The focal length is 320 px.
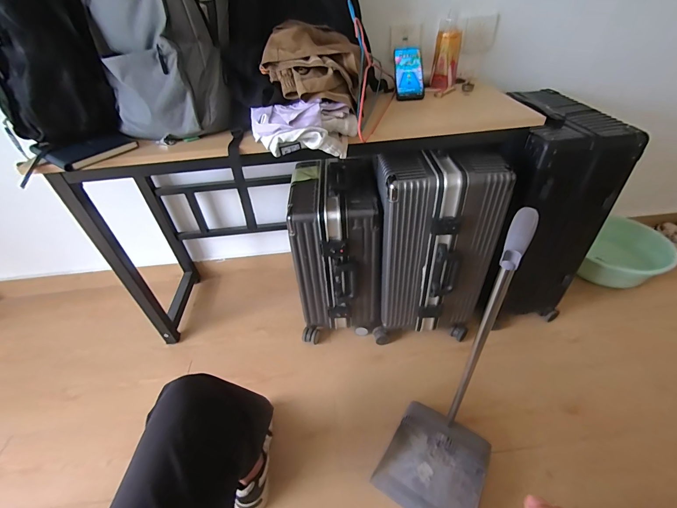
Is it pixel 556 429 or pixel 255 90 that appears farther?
pixel 556 429

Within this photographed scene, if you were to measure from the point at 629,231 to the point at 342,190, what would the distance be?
1.298 meters

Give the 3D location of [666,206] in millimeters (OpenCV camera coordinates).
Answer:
(1617, -234, 1589)

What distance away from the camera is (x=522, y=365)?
1038 mm

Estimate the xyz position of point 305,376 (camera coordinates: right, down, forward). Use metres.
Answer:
(-0.111, 0.406, 1.068)

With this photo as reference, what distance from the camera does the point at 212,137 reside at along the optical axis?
76.1cm

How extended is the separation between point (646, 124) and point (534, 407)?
148.2cm

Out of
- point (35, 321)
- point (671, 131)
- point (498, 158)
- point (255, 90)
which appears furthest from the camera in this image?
point (671, 131)

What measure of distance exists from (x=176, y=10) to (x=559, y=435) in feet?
4.534

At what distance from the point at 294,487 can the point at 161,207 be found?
977mm

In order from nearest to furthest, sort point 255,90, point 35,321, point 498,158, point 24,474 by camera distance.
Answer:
point 255,90 < point 498,158 < point 24,474 < point 35,321

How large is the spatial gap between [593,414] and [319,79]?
1.148m

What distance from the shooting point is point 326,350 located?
3.725 feet

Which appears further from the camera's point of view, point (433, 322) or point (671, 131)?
point (671, 131)

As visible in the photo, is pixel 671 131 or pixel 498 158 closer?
pixel 498 158

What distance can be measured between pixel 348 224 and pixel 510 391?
2.364 ft

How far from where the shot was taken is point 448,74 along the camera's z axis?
91.4cm

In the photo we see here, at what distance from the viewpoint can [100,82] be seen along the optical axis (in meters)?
0.704

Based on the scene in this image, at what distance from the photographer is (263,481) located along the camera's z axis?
78.4 centimetres

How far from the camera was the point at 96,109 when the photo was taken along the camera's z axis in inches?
28.11

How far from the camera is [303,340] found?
112.2cm

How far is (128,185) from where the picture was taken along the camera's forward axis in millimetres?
1030

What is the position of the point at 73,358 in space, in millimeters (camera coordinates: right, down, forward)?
(-951, 375, 1157)
